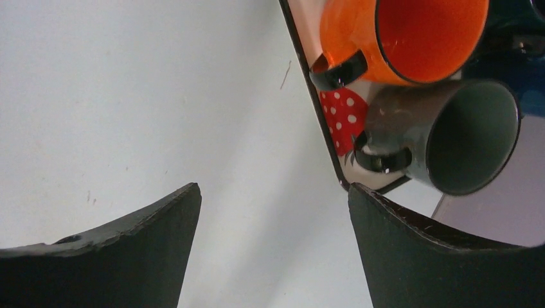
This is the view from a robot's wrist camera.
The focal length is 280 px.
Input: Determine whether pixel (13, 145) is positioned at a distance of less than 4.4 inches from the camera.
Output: No
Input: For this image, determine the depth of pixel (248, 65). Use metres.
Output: Around 0.232 metres
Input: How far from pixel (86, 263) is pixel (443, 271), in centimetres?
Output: Around 8.1 centimetres
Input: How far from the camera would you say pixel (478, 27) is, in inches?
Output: Around 7.1 inches
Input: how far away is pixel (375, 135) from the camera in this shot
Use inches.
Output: Around 9.8 inches
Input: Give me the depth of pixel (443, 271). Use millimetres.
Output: Around 64 millimetres
